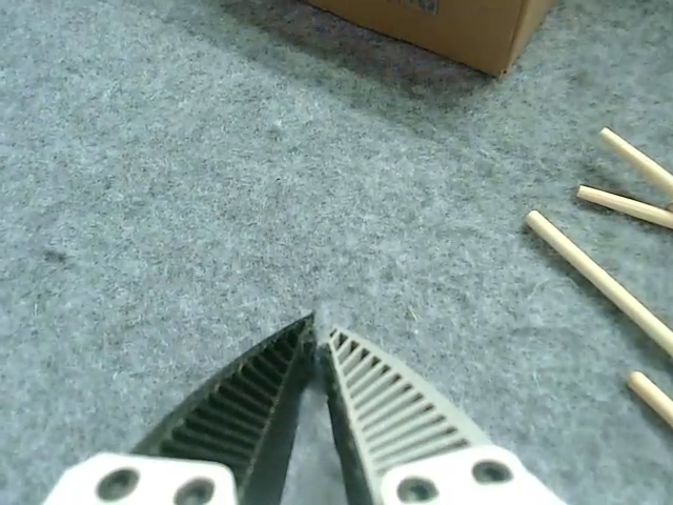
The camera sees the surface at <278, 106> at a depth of 21.3 centimetres.
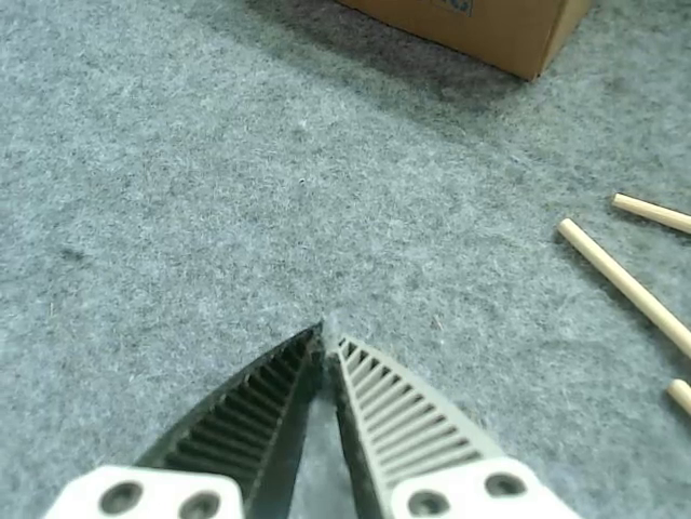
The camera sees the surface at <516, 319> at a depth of 16.7 centimetres.
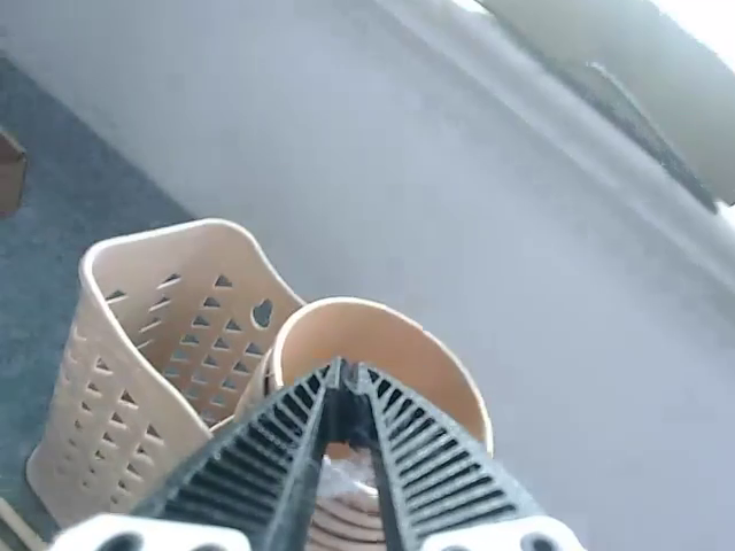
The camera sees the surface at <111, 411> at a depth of 18.9 centimetres.
